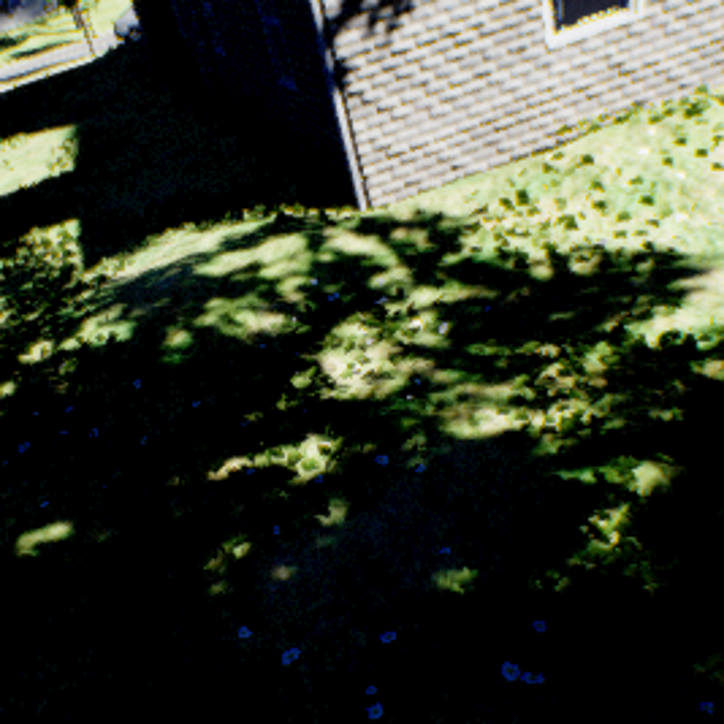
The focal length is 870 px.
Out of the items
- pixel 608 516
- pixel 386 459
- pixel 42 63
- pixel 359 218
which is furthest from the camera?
pixel 42 63

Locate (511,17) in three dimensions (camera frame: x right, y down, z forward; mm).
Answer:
(1387, -3326, 8785)

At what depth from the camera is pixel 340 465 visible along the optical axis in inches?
215

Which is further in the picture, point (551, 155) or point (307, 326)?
point (551, 155)

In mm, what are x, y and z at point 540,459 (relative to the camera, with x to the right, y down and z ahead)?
(986, 564, 5095)

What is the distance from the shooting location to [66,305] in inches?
316

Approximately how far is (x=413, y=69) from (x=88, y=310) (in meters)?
3.93

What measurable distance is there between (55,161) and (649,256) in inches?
514

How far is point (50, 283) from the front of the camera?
967 cm

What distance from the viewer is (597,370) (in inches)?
228

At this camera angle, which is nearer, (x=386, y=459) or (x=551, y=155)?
(x=386, y=459)

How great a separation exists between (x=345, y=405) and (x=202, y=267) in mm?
2739

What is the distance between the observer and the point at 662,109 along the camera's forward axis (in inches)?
367

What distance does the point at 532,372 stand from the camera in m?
5.92

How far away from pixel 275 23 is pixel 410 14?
8.13 ft

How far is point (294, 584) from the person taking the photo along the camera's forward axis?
15.1 feet

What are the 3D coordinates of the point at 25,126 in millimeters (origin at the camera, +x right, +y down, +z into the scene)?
(-8774, -6103, 21756)

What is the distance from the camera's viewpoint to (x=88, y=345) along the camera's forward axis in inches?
289

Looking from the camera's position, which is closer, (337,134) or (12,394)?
(12,394)

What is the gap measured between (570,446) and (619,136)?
4368mm

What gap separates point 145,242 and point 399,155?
3.28m

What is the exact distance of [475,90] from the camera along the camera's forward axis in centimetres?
897

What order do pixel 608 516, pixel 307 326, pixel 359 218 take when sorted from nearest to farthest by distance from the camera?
pixel 608 516 → pixel 307 326 → pixel 359 218
